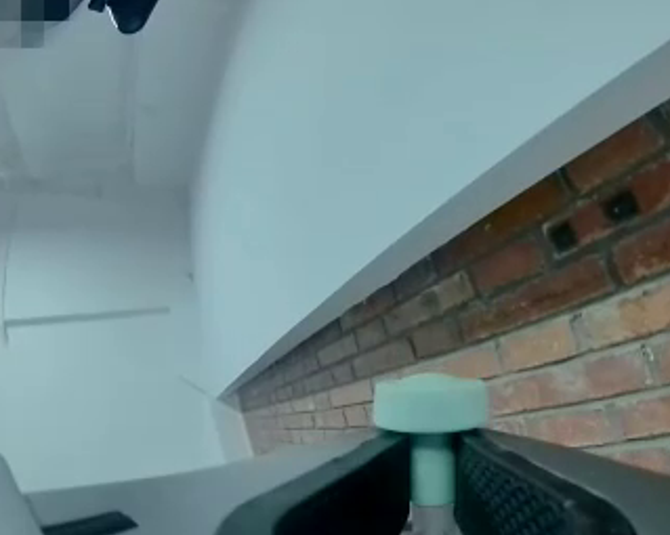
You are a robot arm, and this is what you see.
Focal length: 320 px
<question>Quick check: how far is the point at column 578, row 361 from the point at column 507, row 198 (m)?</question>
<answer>Roughly 0.211 m</answer>
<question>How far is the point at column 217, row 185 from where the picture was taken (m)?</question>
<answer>Roughly 1.426 m</answer>
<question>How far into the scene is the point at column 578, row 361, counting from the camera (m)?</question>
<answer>Roughly 0.281 m</answer>
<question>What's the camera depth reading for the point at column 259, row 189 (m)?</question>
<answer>Roughly 0.830 m</answer>
